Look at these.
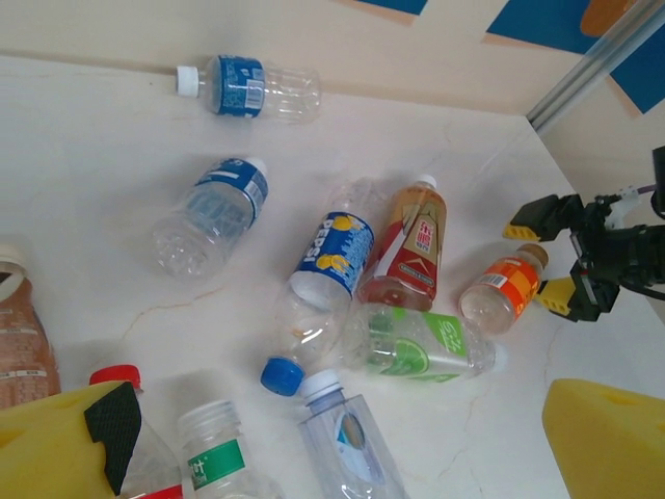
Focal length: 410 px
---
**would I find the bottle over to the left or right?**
Left

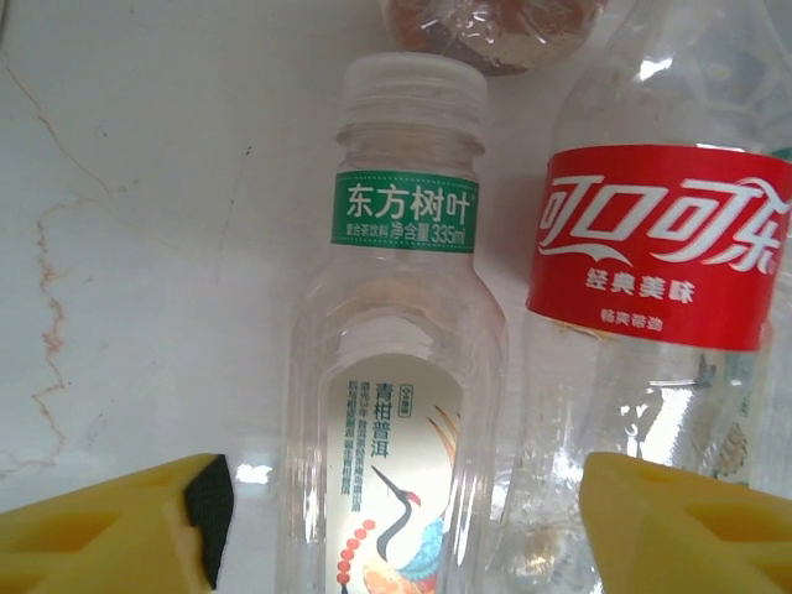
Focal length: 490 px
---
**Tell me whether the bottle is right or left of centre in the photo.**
Right

